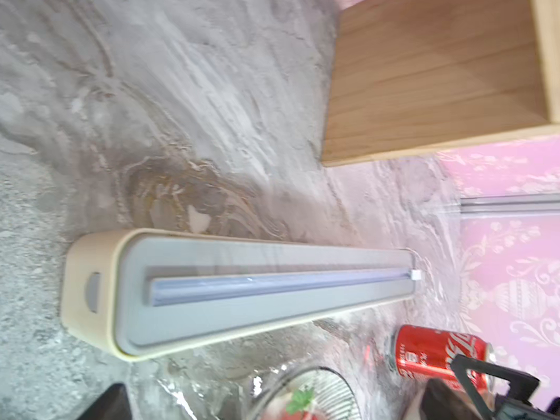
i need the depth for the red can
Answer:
45.9 cm
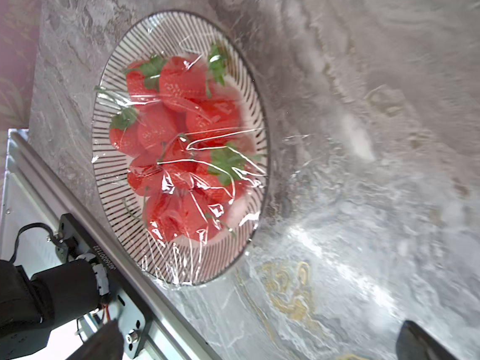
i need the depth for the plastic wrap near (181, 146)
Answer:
21.5 cm
